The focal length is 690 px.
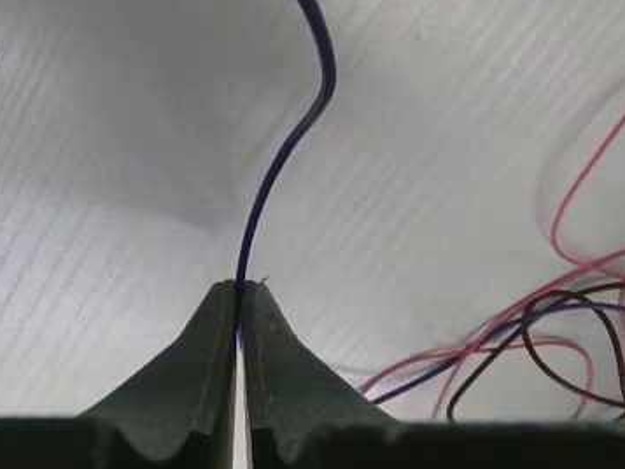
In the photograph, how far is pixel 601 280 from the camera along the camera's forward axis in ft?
0.65

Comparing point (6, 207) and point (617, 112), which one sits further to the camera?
point (617, 112)

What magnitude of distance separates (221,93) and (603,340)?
14.3 cm

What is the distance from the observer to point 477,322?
0.20m

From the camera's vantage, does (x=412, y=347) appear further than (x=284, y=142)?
Yes

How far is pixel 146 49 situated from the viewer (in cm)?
13.1

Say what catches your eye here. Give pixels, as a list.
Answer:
- thin purple wire [319,30]

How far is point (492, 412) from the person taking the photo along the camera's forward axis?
22.5 cm

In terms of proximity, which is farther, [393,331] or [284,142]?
[393,331]

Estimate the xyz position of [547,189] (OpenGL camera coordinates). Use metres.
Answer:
(0.057, 0.011, -0.175)

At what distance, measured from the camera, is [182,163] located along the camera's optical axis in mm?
147

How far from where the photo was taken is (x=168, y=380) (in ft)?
0.29

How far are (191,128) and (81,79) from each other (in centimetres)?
2.5

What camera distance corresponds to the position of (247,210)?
15.9 centimetres

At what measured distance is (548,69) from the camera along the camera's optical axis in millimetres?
154

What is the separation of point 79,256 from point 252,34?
0.07 m

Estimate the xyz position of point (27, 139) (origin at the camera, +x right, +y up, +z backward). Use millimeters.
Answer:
(-60, 20, -136)

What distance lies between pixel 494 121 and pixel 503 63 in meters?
0.01
